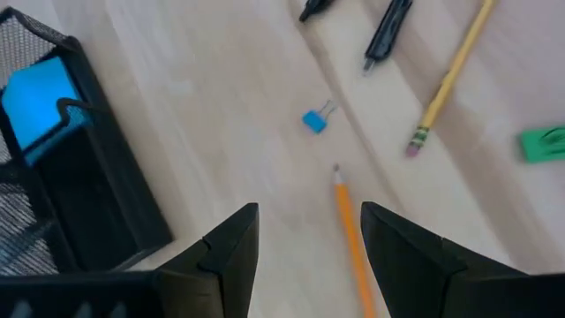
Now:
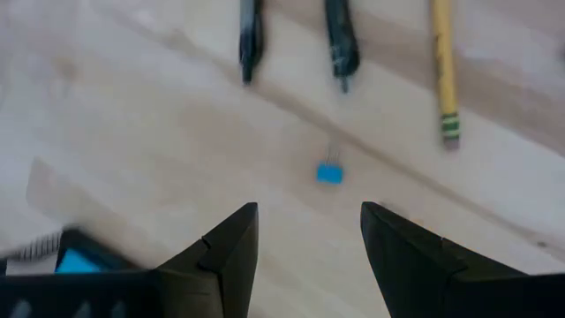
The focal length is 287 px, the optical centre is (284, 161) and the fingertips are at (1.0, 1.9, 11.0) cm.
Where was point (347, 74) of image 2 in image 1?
[375, 59]
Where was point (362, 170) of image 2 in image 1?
[339, 132]
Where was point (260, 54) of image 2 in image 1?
[324, 7]
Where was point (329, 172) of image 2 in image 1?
[315, 122]
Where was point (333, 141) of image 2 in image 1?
[332, 100]
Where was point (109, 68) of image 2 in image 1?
out of view
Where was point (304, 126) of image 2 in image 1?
[319, 77]
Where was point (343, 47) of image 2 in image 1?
[384, 38]
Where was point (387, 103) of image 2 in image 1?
[387, 96]
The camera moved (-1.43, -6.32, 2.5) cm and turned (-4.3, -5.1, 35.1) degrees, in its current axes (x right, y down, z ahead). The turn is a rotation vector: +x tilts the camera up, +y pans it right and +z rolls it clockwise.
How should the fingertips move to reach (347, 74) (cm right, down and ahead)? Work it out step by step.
Match in image 1: (375, 59)
Lens distortion: small
With the camera's turn undone = (375, 59) rotated by (4.3, 5.1, -35.1) degrees = (319, -11)
Disparity in y = -11 - 74 = -85 px
Pixels from centre = -11 - 161 = -172 px
Depth = (focal length · move down - pixels from centre · move ahead) / disparity = (287 · (-6.32) - (-172) · 2.5) / (-85) = (-1813.84 - (-430)) / (-85) = -1383.84 / (-85) = 16.3 cm
Right of the camera = (x - centre x) · depth / focal length = (347 - 284) · 16.3 / 287 = 3.6 cm
Down from the camera = (y - centre y) · depth / focal length = (74 - 161) · 16.3 / 287 = -4.9 cm
From the fingertips = (right, down, depth) - fingertips = (3.6, -4.9, 16.3) - (1.0, 1.9, 11.0) = (2.6, -6.8, 5.3) cm
If I closed now, would that point be between the fingertips? no
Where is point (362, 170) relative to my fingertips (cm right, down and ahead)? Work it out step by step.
Match in image 1: (339, 132)
Lens distortion: small
With the camera's turn undone = (339, 132) rotated by (4.3, 5.1, -35.1) degrees = (331, 76)
Disparity in y = 76 - 170 = -94 px
Pixels from centre = 76 - 161 = -85 px
Depth = (focal length · move down - pixels from centre · move ahead) / disparity = (287 · (-6.32) - (-85) · 2.5) / (-94) = (-1813.84 - (-212.5)) / (-94) = -1601.34 / (-94) = 17.0 cm
Right of the camera = (x - centre x) · depth / focal length = (362 - 284) · 17.0 / 287 = 4.6 cm
Down from the camera = (y - centre y) · depth / focal length = (170 - 161) · 17.0 / 287 = 0.5 cm
From the fingertips = (right, down, depth) - fingertips = (4.6, 0.5, 17.0) - (1.0, 1.9, 11.0) = (3.6, -1.4, 6.0) cm
If I closed now, would that point be between the fingertips? no
